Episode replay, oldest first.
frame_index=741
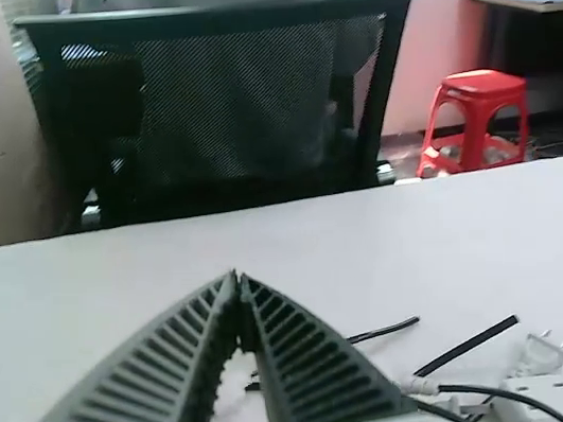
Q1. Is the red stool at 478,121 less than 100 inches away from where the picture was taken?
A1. yep

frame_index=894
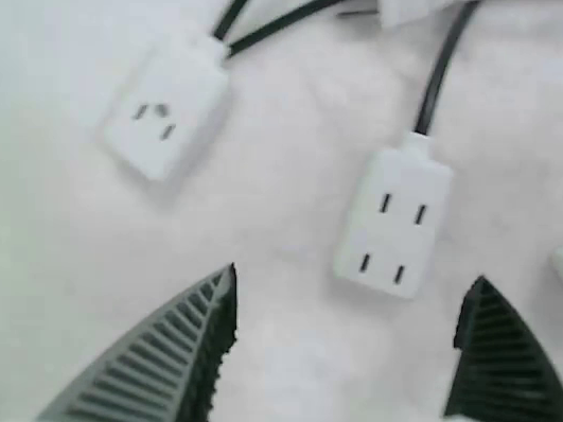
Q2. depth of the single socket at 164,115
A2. 6.4 inches

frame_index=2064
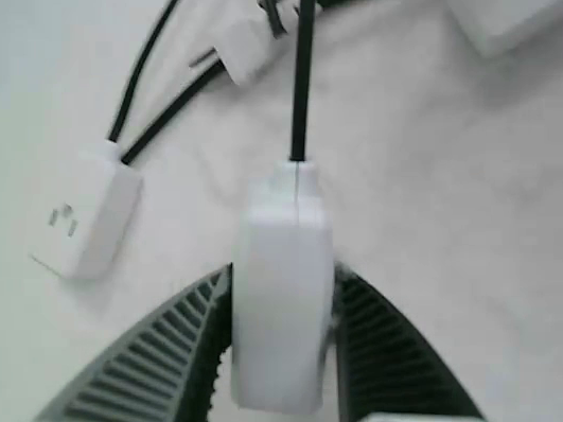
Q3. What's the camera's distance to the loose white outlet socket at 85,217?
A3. 7.2 inches

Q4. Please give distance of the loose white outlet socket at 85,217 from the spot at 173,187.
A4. 1.4 inches

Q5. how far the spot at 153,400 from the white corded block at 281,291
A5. 1.5 inches

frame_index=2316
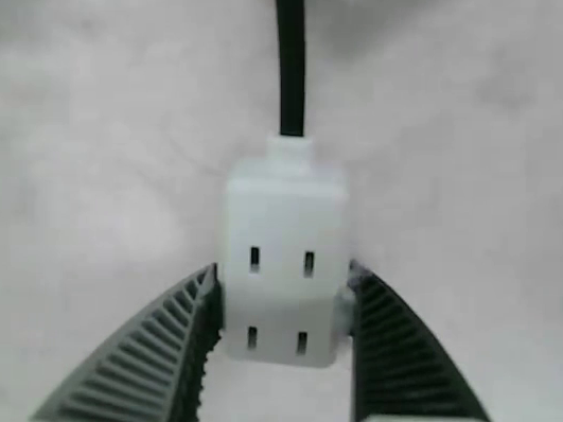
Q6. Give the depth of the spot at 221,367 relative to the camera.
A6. 5.5 inches

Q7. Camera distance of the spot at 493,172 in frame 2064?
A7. 5.2 inches

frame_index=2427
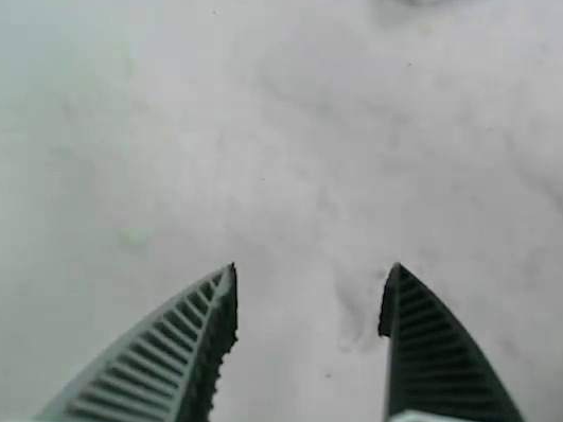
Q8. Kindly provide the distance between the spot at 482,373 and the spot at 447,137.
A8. 4.2 inches

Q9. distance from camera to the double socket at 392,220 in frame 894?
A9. 6.2 inches

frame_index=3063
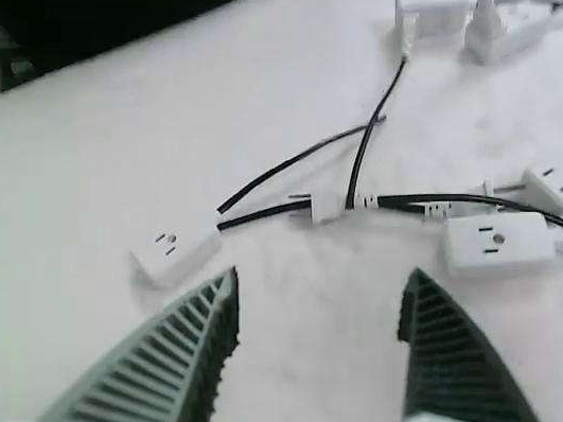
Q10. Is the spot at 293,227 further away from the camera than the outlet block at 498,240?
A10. yep

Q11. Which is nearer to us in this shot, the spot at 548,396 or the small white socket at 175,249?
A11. the spot at 548,396

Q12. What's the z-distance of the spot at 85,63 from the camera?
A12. 16.8 inches

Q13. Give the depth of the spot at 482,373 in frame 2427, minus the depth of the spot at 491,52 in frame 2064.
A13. -1.5 inches

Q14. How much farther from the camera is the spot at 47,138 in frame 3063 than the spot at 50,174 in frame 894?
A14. 7.4 inches

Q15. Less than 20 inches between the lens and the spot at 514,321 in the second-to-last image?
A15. yep

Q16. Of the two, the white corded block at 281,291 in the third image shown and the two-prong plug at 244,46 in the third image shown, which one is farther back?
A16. the two-prong plug

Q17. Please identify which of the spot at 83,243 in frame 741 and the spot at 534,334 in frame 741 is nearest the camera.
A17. the spot at 534,334 in frame 741

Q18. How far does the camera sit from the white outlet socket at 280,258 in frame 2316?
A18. 4.2 inches

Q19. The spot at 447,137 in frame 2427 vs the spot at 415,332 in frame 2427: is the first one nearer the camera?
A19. nope

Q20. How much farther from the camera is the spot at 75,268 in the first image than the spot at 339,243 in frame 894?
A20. 12.5 inches

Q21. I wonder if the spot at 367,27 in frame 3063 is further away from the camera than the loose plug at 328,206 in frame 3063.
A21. yep

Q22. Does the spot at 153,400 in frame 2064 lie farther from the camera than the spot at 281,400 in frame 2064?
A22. nope

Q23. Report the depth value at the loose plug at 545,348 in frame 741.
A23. 12.3 inches

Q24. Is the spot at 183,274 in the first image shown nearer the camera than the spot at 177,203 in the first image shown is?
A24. yep

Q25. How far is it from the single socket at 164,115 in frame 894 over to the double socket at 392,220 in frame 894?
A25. 3.3 inches

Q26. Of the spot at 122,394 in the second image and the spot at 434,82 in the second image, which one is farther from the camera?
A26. the spot at 434,82 in the second image

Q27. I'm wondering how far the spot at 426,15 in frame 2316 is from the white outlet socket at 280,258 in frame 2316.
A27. 2.3 inches

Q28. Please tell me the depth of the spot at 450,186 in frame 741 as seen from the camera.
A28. 20.7 inches

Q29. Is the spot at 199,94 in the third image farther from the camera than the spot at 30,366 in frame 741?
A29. nope

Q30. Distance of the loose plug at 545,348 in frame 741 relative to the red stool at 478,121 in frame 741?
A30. 61.5 inches

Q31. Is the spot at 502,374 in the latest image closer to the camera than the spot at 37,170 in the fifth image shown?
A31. yep

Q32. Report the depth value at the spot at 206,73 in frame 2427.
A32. 7.7 inches

